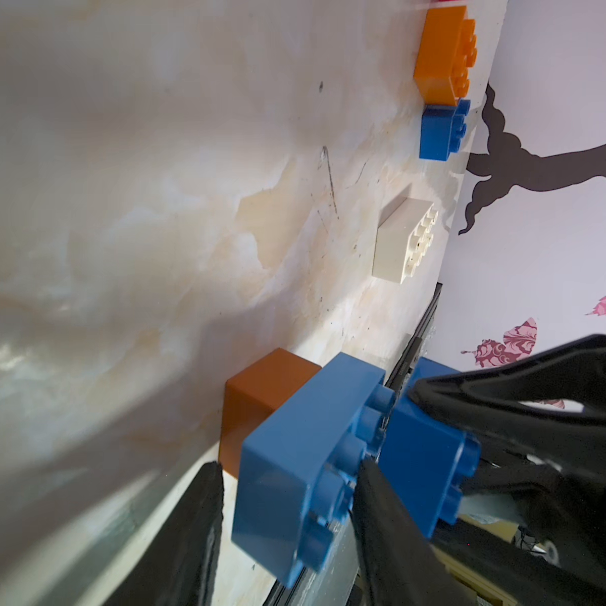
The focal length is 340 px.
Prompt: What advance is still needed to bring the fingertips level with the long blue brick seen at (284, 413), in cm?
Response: 0.6 centimetres.

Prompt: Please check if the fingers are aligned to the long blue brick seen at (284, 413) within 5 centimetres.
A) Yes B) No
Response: A

